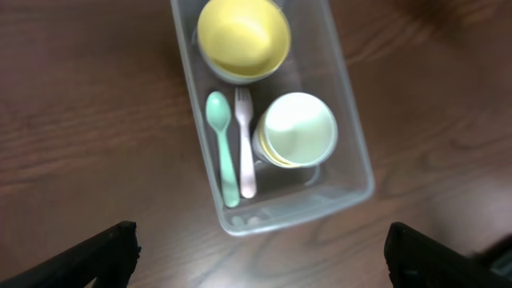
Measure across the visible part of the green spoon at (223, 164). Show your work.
True size ≈ 16.0 cm
Edges: (216, 92), (228, 206)
Apparent size = √((228 - 216)² + (206 - 92)²) = 115 px
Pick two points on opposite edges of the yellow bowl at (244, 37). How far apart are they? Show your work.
True size ≈ 11.6 cm
Edges: (199, 41), (290, 41)
Apparent size = 290 - 199 = 91 px
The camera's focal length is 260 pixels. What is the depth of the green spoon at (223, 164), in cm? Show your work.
Depth = focal length × true size / apparent size = 260 × 16.0 / 115 = 36.2 cm
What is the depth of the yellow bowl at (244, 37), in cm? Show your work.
Depth = focal length × true size / apparent size = 260 × 11.6 / 91 = 33.1 cm
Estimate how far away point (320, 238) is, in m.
0.387
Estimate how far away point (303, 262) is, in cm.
37.8
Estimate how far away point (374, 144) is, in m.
0.423
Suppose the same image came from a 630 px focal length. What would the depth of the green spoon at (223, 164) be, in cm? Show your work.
Depth = focal length × true size / apparent size = 630 × 16.0 / 115 = 87.7 cm
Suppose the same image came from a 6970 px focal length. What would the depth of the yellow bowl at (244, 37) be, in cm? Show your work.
Depth = focal length × true size / apparent size = 6970 × 11.6 / 91 = 888.5 cm
